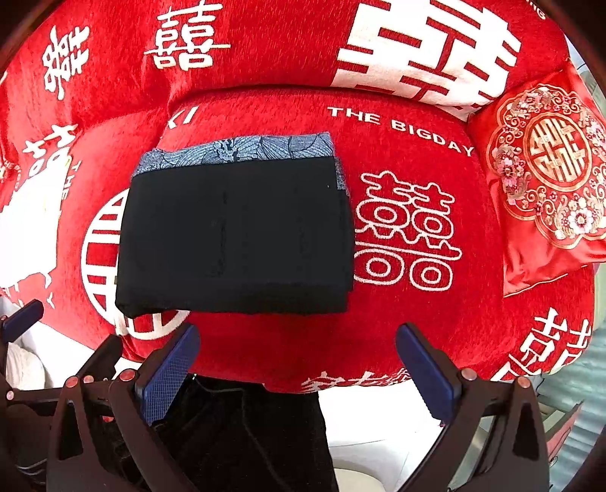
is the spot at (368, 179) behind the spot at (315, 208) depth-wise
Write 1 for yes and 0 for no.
1
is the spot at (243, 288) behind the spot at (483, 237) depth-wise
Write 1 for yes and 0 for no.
0
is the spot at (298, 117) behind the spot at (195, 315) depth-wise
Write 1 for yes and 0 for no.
1
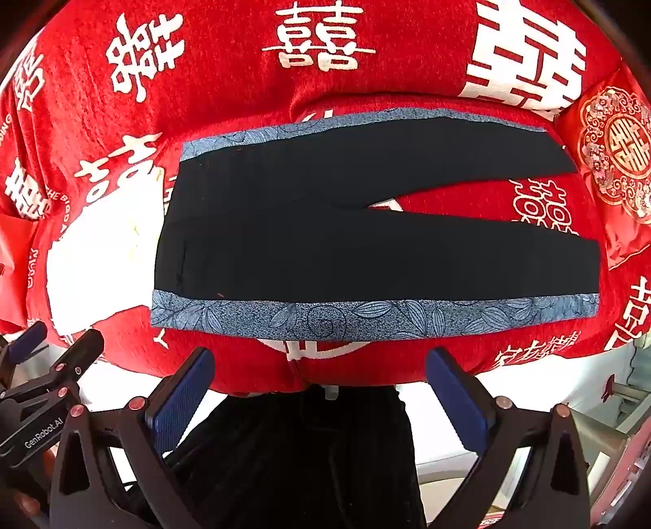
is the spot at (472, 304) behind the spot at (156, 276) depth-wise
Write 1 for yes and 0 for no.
0
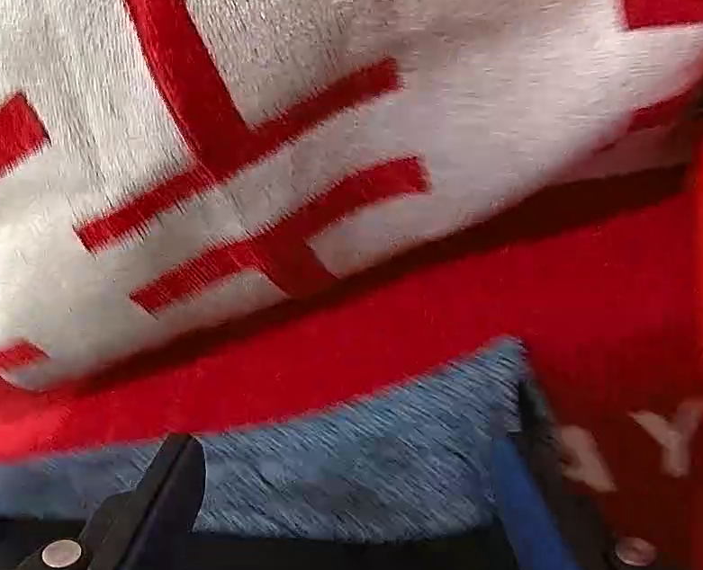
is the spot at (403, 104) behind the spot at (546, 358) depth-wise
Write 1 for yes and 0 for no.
0
